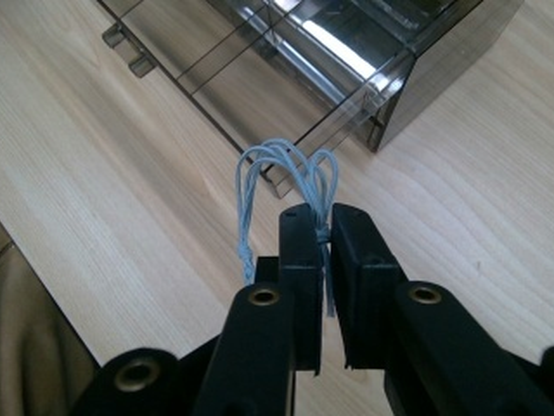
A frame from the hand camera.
(1) Where along the depth axis is the surface at [154, 39], counting from the camera?
Solution: 30.3 cm
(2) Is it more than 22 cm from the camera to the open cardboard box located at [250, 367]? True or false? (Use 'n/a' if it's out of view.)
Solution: n/a
